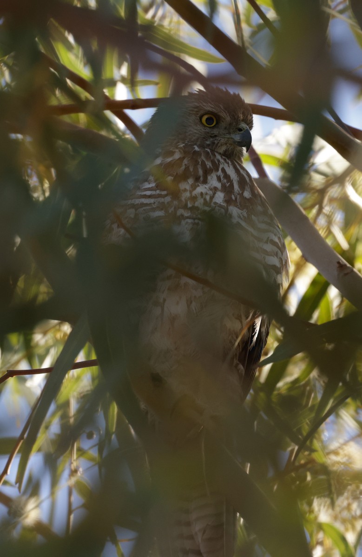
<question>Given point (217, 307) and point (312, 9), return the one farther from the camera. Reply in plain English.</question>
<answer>Farther: point (217, 307)</answer>
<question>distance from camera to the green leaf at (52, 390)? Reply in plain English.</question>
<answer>Roughly 49 cm from the viewpoint.</answer>
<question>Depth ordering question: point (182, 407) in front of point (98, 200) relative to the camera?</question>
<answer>Nope.</answer>
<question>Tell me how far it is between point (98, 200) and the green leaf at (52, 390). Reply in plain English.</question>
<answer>It comes to 10 cm.</answer>
